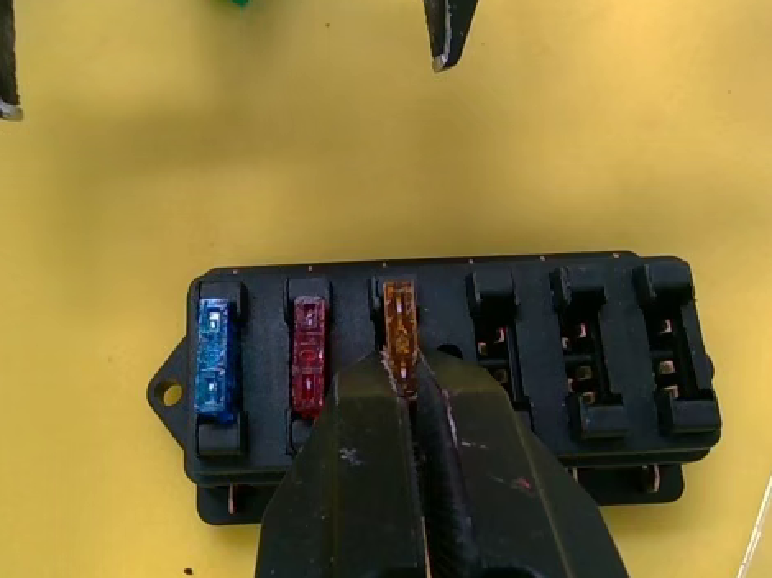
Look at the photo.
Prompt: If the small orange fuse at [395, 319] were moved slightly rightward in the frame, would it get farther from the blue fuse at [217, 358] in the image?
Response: Yes

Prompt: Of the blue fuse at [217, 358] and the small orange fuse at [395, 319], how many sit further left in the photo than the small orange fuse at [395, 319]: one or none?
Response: One

